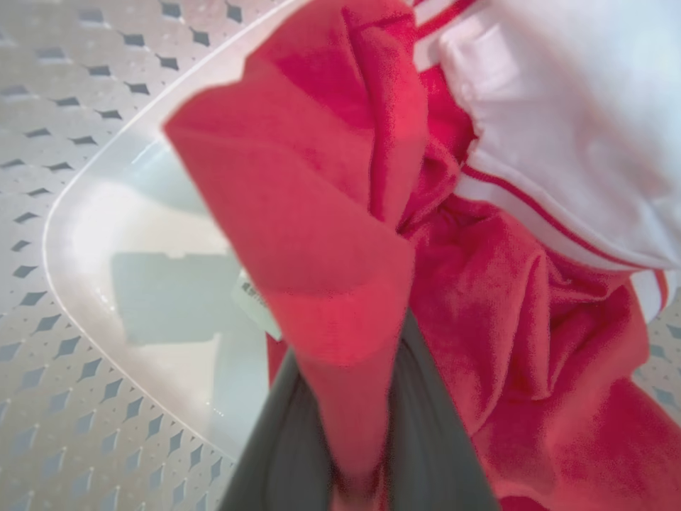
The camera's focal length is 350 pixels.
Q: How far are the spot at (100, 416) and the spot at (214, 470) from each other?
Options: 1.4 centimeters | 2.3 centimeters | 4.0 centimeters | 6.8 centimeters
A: 6.8 centimeters
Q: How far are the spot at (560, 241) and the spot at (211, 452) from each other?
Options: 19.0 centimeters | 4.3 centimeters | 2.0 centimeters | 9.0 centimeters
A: 19.0 centimeters
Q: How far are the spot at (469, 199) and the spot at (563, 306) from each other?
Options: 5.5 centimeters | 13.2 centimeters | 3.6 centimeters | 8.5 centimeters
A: 5.5 centimeters
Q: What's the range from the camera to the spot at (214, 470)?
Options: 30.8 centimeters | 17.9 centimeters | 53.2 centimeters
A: 17.9 centimeters
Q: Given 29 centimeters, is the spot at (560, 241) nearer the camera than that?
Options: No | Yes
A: Yes
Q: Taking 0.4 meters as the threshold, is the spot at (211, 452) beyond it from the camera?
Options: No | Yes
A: No
